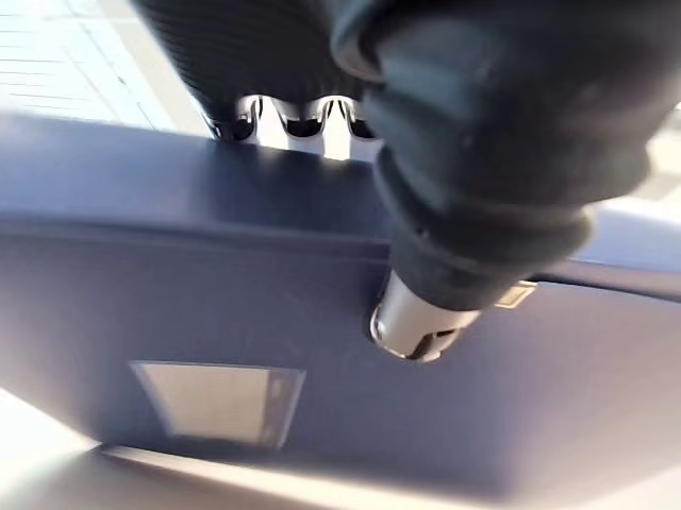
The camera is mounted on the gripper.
1. If I'm looking through this camera, how far away is the point at (x=319, y=439)? Tell me briefly.
Estimated at 18.6 cm.
2. I'd like to know which is nearer the camera: the point at (x=580, y=492) or the point at (x=555, y=102). Tell me briefly.
the point at (x=555, y=102)
3. what is distance between the point at (x=319, y=439) and the point at (x=620, y=371)
Tell me briefly.
About 14.8 cm apart.
4. Which is nearer to us in this shot, the point at (x=21, y=261) or the point at (x=620, y=371)? Tell me briefly.
The point at (x=21, y=261) sits closer.
